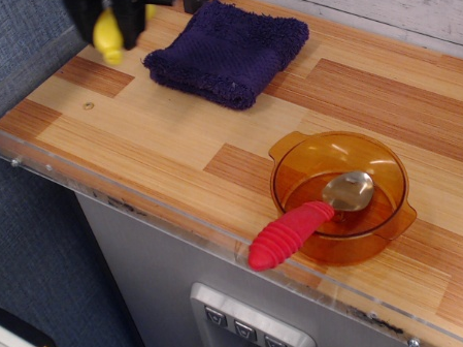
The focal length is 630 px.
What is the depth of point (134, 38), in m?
0.446
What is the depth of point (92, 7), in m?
0.448
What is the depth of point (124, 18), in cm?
43.1
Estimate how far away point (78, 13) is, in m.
0.435
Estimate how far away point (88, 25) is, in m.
0.445
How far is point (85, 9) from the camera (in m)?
0.438
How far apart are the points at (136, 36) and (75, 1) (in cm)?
4.6
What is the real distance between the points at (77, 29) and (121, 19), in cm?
3.8
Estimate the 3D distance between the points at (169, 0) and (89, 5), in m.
0.065
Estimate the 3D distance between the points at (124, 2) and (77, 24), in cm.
4.5
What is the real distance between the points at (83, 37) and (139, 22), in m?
0.041
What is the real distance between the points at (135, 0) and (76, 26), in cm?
5.2
